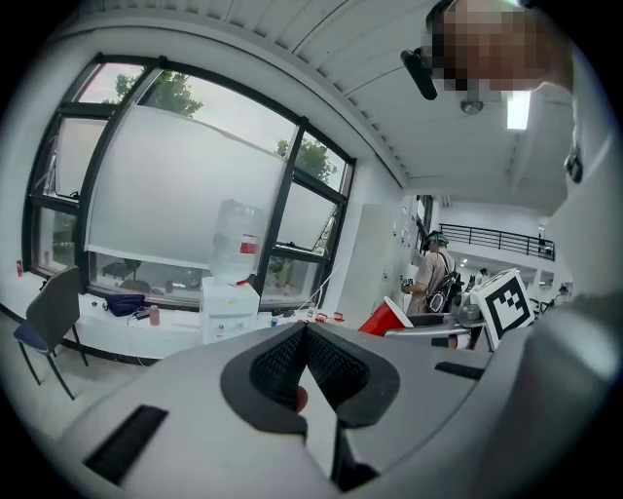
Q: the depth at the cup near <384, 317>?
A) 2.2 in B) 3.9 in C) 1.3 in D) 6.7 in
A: D
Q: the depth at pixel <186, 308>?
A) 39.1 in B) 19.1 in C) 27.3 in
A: A
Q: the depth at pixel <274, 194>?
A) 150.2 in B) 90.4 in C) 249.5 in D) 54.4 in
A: D
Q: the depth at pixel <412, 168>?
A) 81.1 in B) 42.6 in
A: A
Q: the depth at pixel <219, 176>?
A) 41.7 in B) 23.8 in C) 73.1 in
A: A
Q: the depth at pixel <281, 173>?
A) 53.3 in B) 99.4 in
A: A
